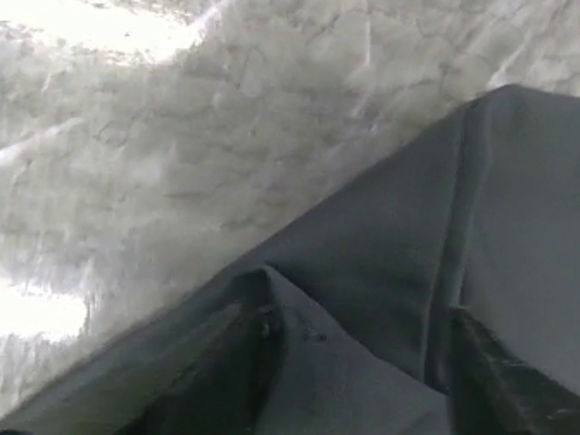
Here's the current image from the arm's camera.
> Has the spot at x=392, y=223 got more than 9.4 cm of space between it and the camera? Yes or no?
Yes.
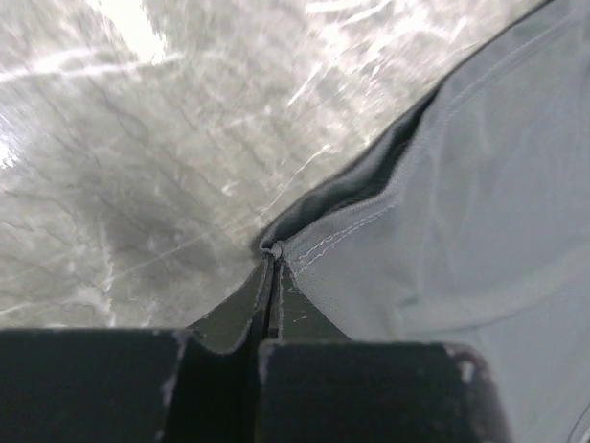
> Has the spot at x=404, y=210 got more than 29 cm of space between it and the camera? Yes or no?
No.
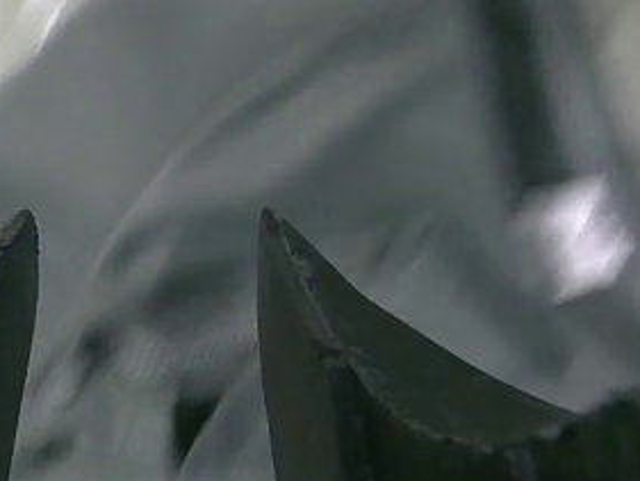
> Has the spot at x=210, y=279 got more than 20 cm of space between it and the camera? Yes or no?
Yes.
